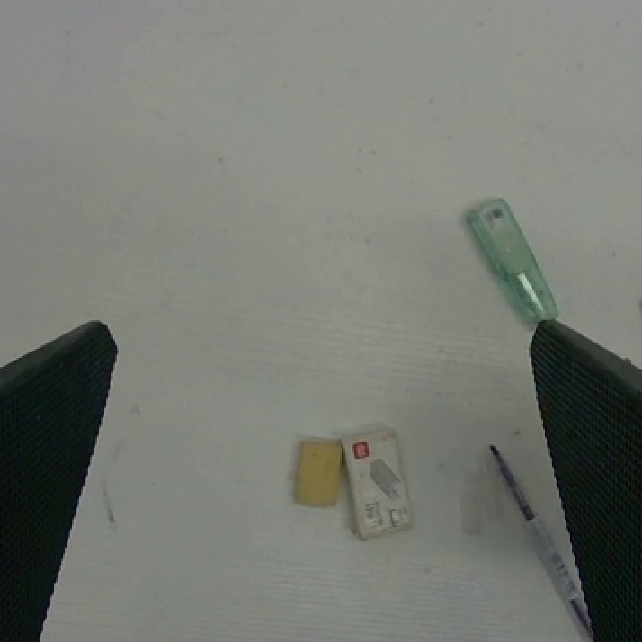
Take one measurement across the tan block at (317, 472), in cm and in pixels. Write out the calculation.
True size ≈ 3.5 cm
Edges: (315, 505), (321, 439)
Apparent size = √((321 − 315)² + (505 − 439)²) = 66 px
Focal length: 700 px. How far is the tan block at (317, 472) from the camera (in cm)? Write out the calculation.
Depth = focal length × true size ÷ apparent size = 700 × 3.5 ÷ 66 = 37.1 cm
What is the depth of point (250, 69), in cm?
44.4
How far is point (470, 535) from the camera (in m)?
0.395
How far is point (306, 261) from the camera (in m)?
0.419
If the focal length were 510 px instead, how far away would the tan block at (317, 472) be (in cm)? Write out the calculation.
Depth = focal length × true size ÷ apparent size = 510 × 3.5 ÷ 66 = 27.0 cm
